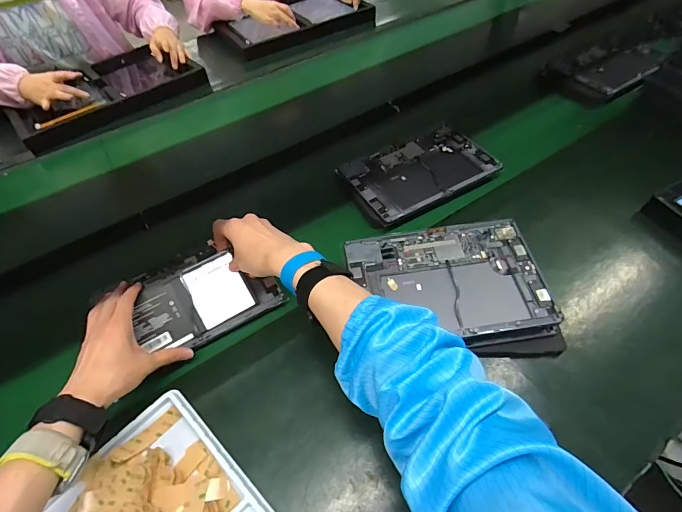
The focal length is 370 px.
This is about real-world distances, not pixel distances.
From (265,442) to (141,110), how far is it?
845 millimetres

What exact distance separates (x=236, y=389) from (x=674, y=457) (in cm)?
67.4

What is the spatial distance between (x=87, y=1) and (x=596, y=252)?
135.4 centimetres

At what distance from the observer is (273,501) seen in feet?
1.339

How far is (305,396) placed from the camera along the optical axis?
1.565 feet

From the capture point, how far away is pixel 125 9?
108.3 cm

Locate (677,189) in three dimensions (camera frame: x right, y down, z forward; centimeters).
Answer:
(55.4, -11.0, 61.3)

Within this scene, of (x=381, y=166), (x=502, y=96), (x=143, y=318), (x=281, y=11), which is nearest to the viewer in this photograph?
(x=143, y=318)

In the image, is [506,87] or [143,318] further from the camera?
[506,87]

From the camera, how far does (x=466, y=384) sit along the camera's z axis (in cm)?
27.2

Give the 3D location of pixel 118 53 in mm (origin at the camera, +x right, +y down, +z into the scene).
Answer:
(-665, -605, 1111)

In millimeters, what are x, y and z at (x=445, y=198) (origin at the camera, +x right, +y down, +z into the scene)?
(181, -99, 644)

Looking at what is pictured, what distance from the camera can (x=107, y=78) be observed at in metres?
1.074

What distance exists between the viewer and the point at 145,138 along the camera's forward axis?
0.924m

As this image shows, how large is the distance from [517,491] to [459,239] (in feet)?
1.207

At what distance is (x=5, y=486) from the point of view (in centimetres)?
29.5

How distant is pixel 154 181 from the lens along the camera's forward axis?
3.485ft

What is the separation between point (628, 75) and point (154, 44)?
1173mm

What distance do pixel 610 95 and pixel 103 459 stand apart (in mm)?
1110

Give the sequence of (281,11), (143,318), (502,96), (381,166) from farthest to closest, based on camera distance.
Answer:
(281,11) → (502,96) → (381,166) → (143,318)

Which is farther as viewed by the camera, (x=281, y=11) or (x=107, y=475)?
(x=281, y=11)

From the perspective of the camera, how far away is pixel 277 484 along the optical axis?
42.0cm

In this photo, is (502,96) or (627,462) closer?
(627,462)
